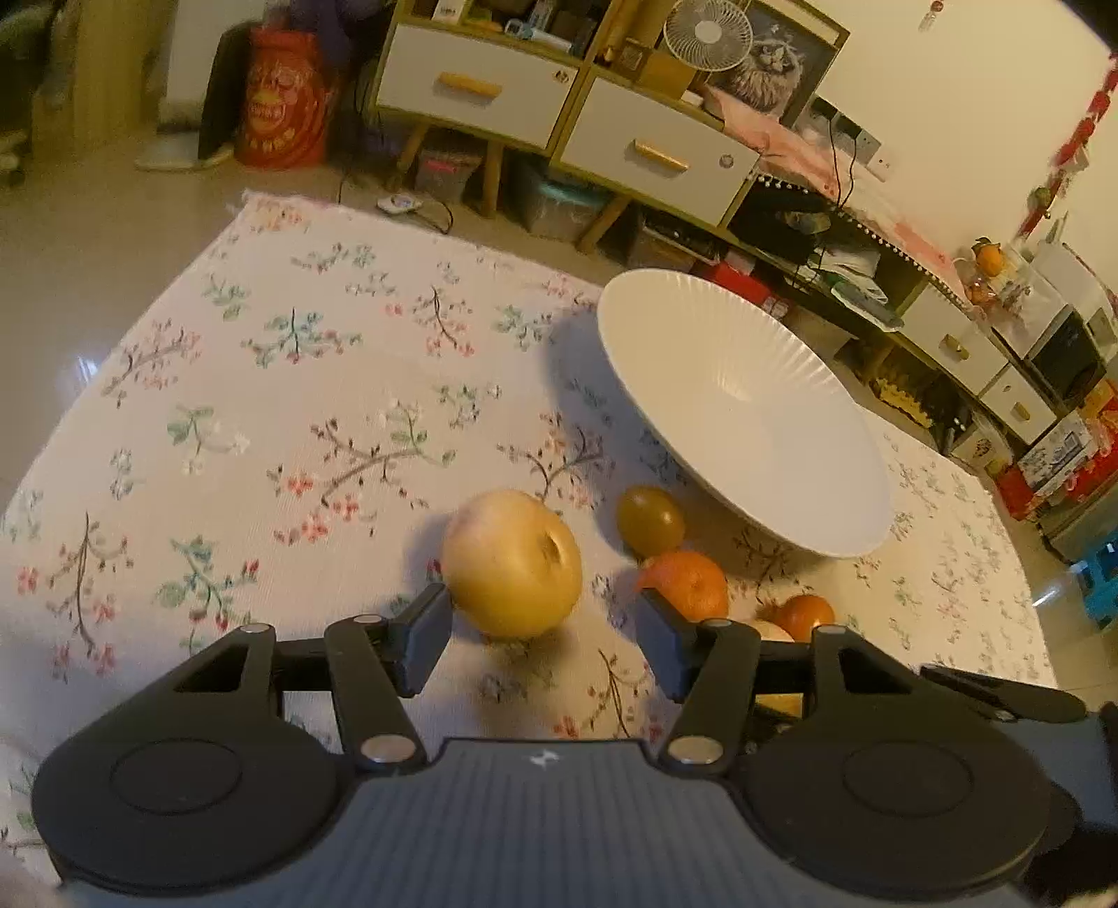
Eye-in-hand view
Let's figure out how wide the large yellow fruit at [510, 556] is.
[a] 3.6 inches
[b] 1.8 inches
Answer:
b
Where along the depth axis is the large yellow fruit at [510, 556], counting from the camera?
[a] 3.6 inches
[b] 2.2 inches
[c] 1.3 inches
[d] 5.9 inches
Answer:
d
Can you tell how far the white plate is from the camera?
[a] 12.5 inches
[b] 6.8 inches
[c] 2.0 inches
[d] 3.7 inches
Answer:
a
